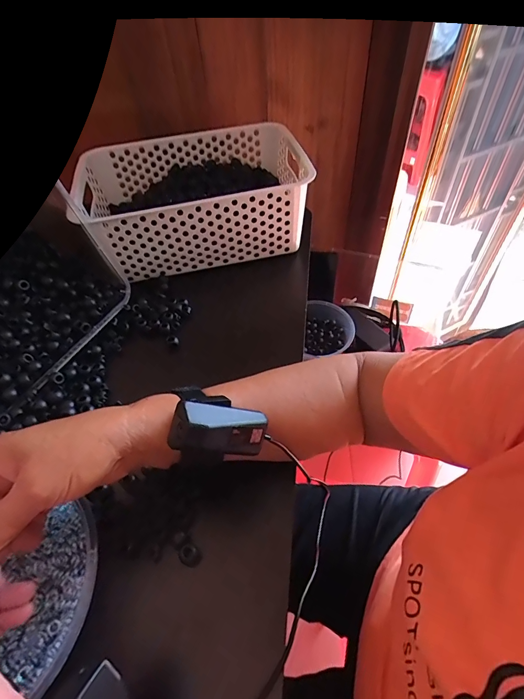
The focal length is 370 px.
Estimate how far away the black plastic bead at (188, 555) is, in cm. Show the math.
Edge pixels: (190, 542), (190, 568)
True span ≈ 2.1 cm
Apparent span = 568 - 542 = 26 px
Distance from the camera = focal length * true span / apparent span = 370 * 2.1 / 26 = 29.9 cm
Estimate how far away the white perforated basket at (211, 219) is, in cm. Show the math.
Edge pixels: (77, 208), (314, 168)
True span ≈ 35.2 cm
Apparent span = sqrt((314 - 77)^2 + (208 - 168)^2) = 240 px
Distance from the camera = focal length * true span / apparent span = 370 * 35.2 / 240 = 54.3 cm
